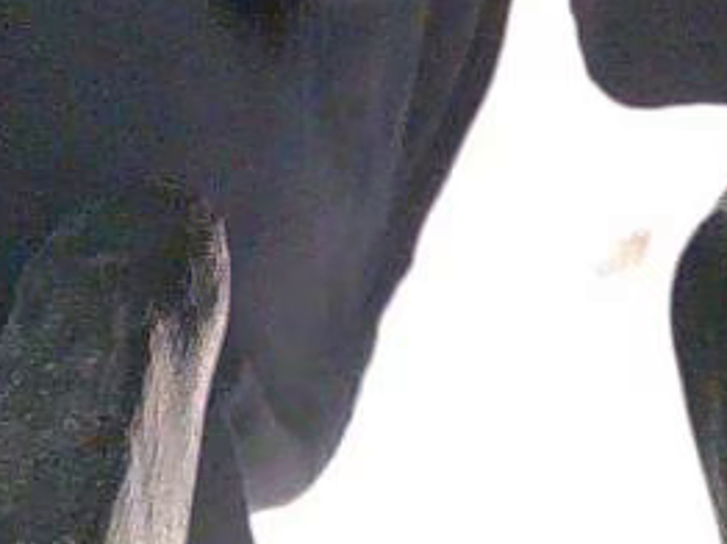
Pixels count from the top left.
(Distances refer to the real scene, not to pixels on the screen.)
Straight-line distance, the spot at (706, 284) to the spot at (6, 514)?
about 5.9 cm
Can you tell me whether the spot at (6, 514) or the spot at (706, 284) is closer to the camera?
the spot at (6, 514)
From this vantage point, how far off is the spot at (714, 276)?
about 9.1 cm
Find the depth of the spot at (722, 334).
about 8.8 cm
